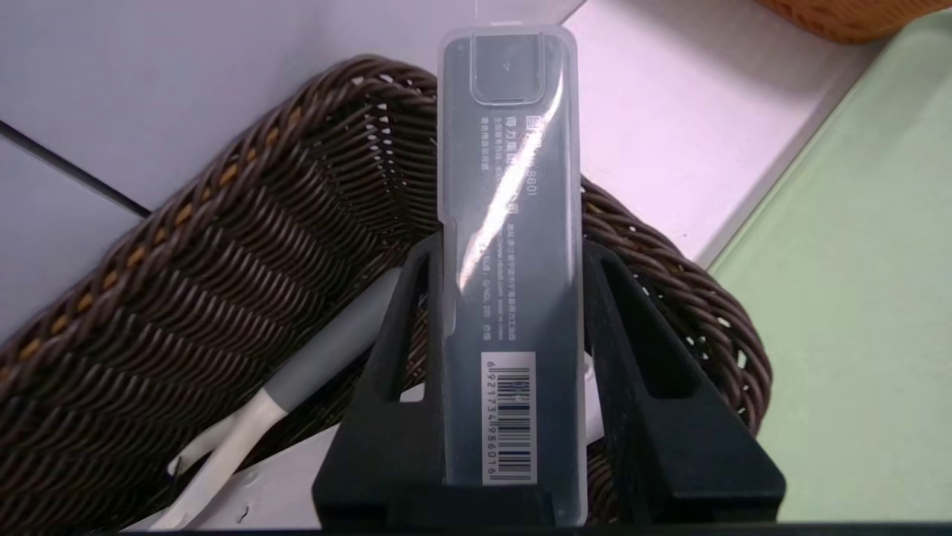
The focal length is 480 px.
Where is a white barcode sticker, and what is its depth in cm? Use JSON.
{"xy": [510, 458], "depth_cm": 14.4}
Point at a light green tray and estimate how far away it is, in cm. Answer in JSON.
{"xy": [834, 263], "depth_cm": 26.0}
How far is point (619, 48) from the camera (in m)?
0.31
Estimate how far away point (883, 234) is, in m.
0.26
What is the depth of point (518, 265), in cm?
15.2
